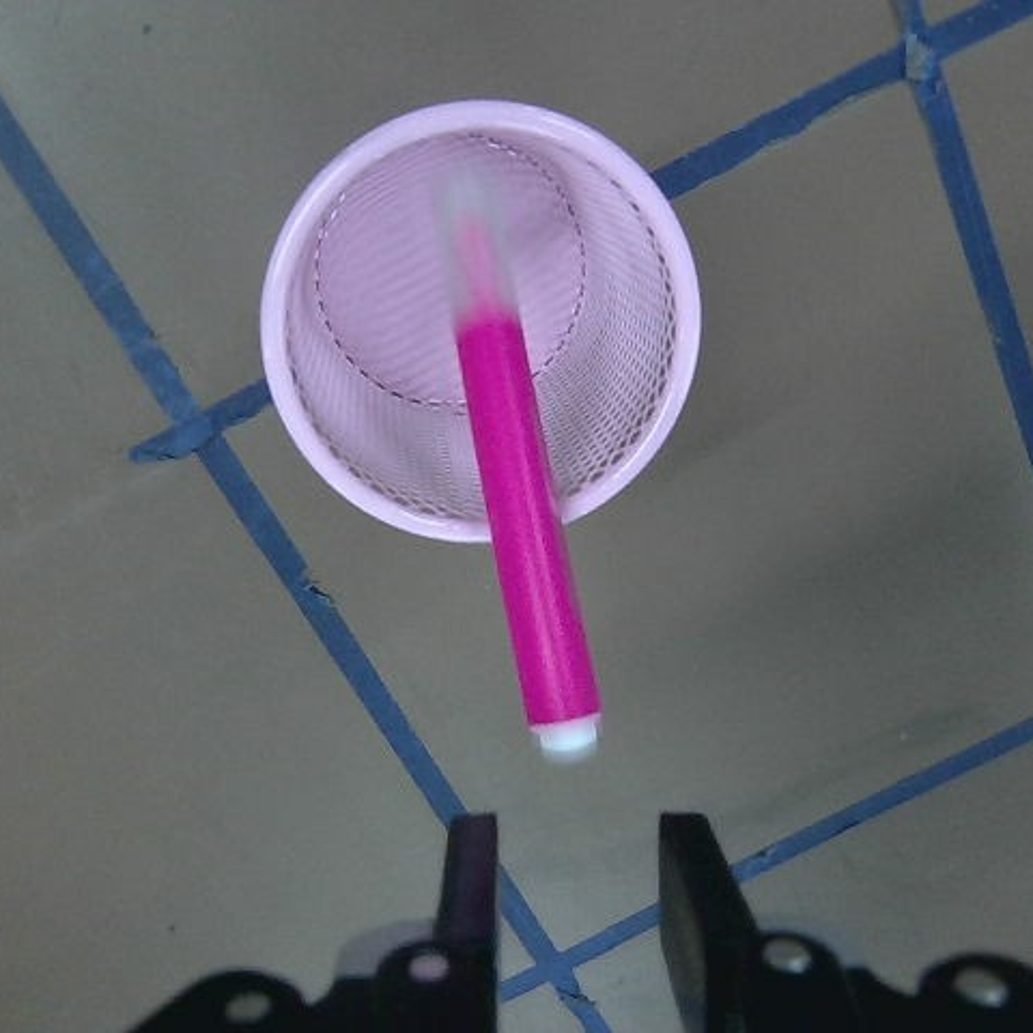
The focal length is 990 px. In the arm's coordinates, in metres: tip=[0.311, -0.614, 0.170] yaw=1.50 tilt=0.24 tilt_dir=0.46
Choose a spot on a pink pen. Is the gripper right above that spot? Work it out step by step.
Pink pen: pixel (556, 672)
Where the gripper would land: (478, 543)
Error right in the image ≈ 0.002 m
Error up in the image ≈ 0.020 m, after correcting for the viewing angle (in raw pixels, the point is below the landing spot)
Image right, in the arm's axes = (cos(yaw), sin(yaw)) = (cos(1.50), sin(1.50)) = (0.071, 0.997)
Image up, in the arm's axes = (-sin(yaw), cos(yaw)) = (-0.997, 0.071)
Move = error right × image right + error up × image up = 0.002 × (0.071, 0.997) + 0.020 × (-0.997, 0.071) = (-0.020, 0.003) m
Goal = tip + move = (0.311, -0.614) + (-0.020, 0.003) = (0.291, -0.611) m
Distance to move = √((-0.020)² + 0.003²) = 0.02022 m
Lined up (within 0.02 m)? 0.02022 ≥ 0.02, so no
